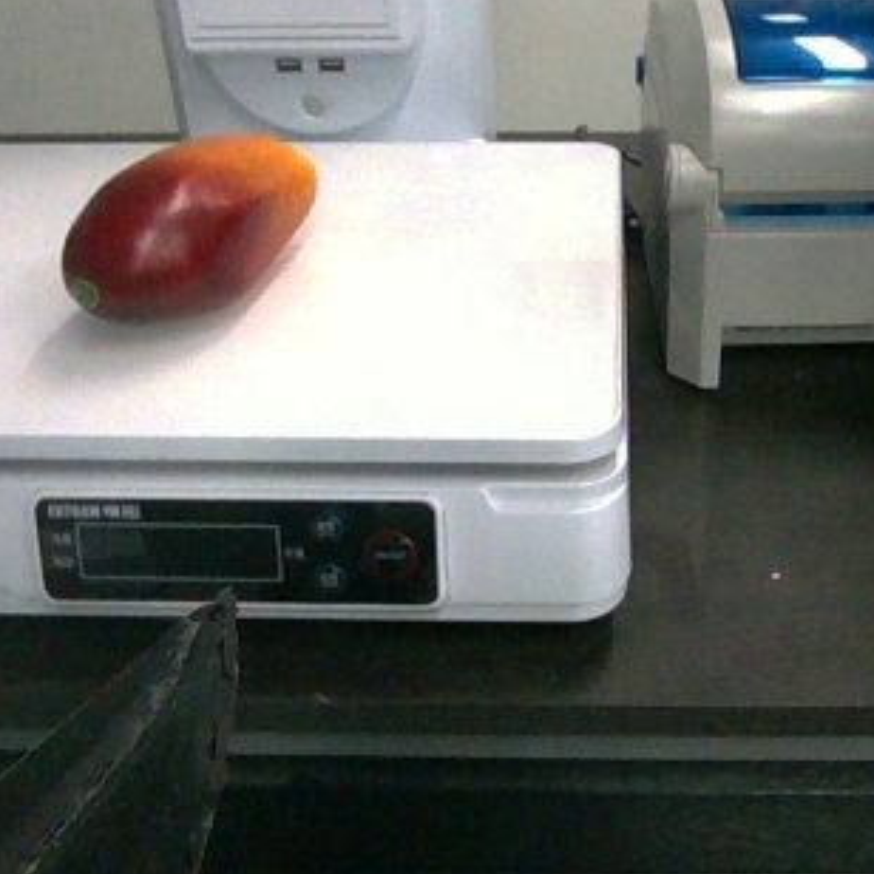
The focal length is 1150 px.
Which image half, right or left, should the arm drop a lid in so it is on the other side from the mango?

right

In a left-to-right mirrored copy of this picture, which half holds the mango: right or left?

right

Laying a cloth over one half of the frame, right or left, which half leaves the scale at [49, 486] covered?

left

